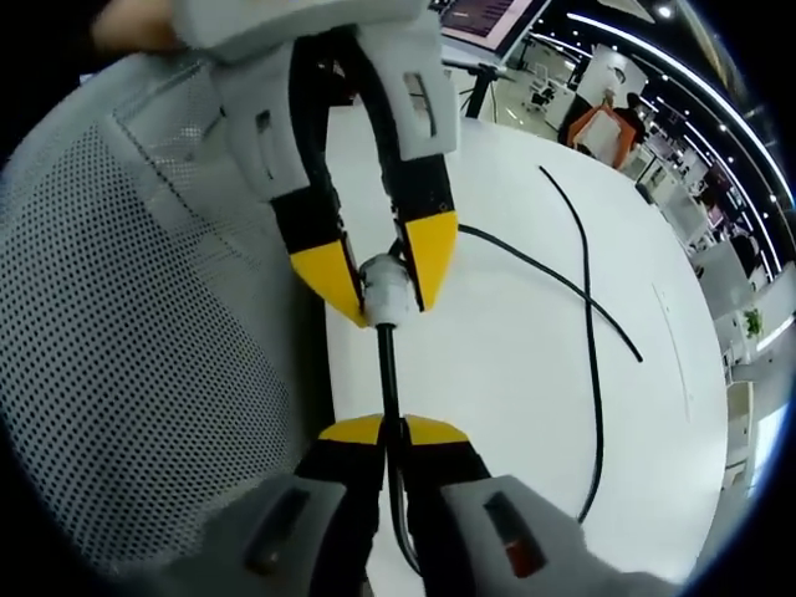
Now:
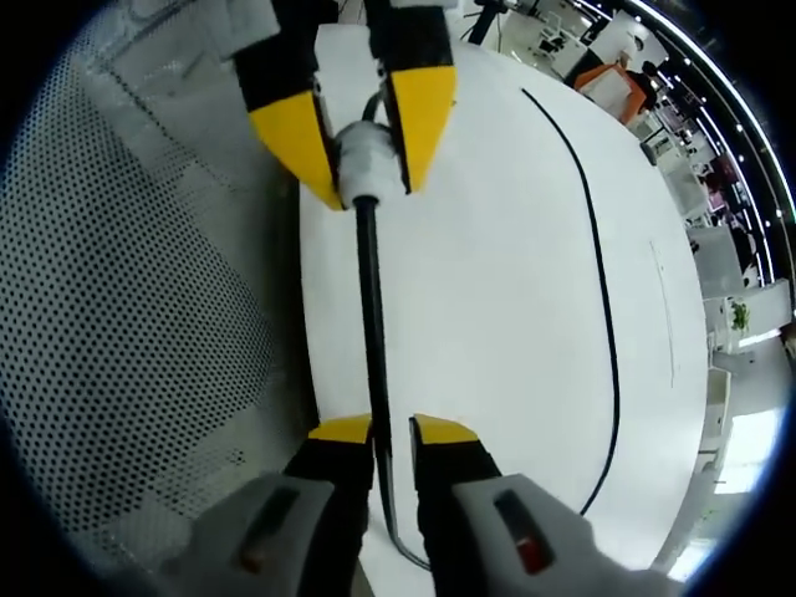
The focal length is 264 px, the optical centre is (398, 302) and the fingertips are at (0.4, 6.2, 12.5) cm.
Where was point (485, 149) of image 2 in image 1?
[491, 229]
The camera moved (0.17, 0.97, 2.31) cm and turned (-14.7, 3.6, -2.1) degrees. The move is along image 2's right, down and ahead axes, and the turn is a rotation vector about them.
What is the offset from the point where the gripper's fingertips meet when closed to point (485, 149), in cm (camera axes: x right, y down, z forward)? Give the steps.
Match in image 1: (491, 229)
Lens distortion: too large to triangulate
Depth ~ 23.1 cm
Right of the camera ~ 9.1 cm
Down from the camera ~ -15.9 cm
Offset = (right, down, depth) - fingertips = (9.1, -15.9, 23.1) - (0.4, 6.2, 12.5) = (8.7, -22.1, 10.6) cm
If I closed now, would that point be between the fingertips? no
